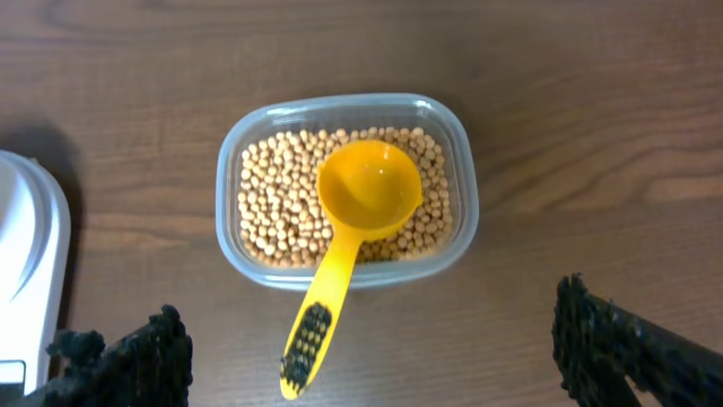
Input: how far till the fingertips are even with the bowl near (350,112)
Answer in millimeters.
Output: ~175 millimeters.
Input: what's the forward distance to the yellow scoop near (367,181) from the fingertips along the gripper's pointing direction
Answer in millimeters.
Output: ~155 millimeters.
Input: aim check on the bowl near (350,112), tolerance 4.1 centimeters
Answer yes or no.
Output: Yes.
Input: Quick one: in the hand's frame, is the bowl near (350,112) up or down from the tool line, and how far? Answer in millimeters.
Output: 24 millimeters up.
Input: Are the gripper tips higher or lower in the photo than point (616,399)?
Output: Higher.
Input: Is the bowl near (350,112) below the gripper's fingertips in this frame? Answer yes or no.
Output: No.
